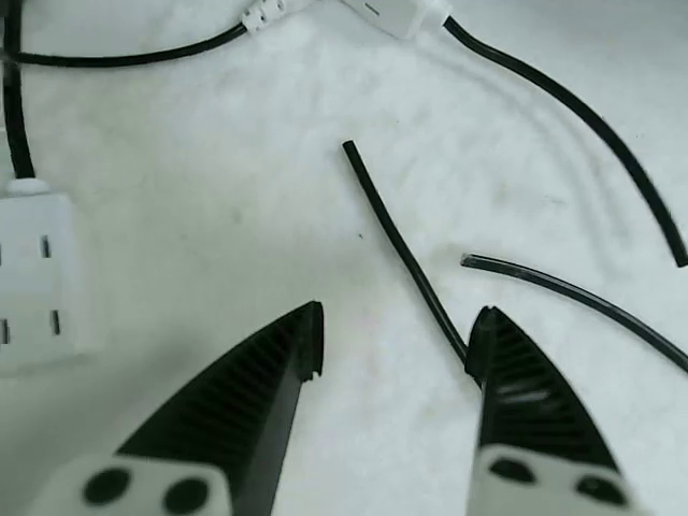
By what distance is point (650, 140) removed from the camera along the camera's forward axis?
0.690ft

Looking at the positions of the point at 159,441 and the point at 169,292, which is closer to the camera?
the point at 159,441

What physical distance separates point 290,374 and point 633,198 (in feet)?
0.551

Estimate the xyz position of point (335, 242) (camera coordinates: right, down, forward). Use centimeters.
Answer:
(-0.1, -0.3, 17.5)

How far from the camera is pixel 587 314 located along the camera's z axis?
185 mm

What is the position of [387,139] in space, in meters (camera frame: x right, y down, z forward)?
(0.019, -0.043, 0.189)

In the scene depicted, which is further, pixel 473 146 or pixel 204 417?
pixel 473 146

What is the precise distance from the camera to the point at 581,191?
198 mm

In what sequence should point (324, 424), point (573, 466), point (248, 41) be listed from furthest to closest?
point (248, 41) > point (324, 424) > point (573, 466)

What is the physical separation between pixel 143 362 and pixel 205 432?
0.263 ft

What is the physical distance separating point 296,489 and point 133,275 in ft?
0.282

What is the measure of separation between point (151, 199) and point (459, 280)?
11.3 cm

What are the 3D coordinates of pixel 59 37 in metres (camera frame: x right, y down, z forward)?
(-0.102, -0.078, 0.179)

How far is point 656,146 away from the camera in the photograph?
0.210 m

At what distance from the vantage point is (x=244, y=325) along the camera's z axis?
163 millimetres

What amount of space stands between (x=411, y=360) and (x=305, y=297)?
43 millimetres

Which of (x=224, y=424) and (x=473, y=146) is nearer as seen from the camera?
(x=224, y=424)

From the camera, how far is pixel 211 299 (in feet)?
0.536

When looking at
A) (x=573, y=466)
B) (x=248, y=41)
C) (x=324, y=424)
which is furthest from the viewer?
(x=248, y=41)

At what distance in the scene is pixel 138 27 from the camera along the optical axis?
0.185 meters

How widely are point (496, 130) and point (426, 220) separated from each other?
0.167ft

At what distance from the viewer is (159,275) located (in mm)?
163

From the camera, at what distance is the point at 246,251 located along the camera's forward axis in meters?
0.169
